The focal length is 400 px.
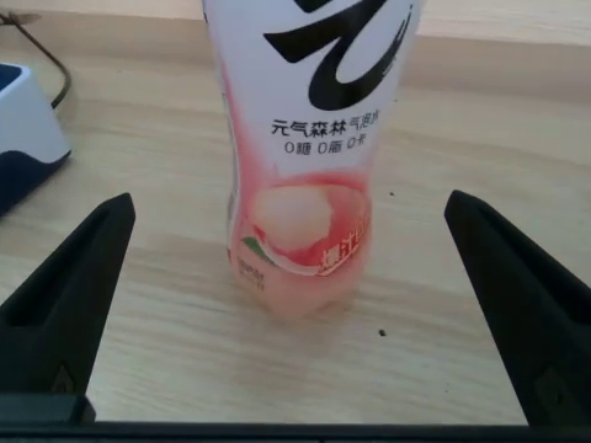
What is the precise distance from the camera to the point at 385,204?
0.893 feet

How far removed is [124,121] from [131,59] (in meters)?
0.137

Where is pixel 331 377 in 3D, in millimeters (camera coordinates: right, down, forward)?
(16, 71, 184)

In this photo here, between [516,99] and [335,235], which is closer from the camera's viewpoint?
[335,235]

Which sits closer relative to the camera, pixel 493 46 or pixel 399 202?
pixel 399 202

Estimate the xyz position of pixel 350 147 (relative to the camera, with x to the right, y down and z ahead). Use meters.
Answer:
(0.017, -0.024, 0.130)

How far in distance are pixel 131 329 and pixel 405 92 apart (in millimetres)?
319

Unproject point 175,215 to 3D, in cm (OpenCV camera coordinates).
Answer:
(-7.9, -0.4, 25.6)

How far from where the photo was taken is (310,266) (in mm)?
163

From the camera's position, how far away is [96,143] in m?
0.312

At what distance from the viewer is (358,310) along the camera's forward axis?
0.211 metres

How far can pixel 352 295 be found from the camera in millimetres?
218

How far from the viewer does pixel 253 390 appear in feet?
0.584

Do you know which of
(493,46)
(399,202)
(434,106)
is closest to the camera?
(399,202)

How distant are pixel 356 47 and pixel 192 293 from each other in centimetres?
15.6

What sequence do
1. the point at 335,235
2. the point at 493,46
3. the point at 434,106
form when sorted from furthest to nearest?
the point at 493,46
the point at 434,106
the point at 335,235

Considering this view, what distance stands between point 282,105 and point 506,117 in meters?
0.313

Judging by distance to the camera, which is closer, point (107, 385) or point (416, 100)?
point (107, 385)

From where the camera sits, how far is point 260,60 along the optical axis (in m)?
0.106

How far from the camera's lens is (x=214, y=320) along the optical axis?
0.663 feet

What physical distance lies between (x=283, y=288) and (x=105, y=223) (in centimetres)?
9.0

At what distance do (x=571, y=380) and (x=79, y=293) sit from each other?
0.095 metres

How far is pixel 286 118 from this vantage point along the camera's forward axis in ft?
0.385
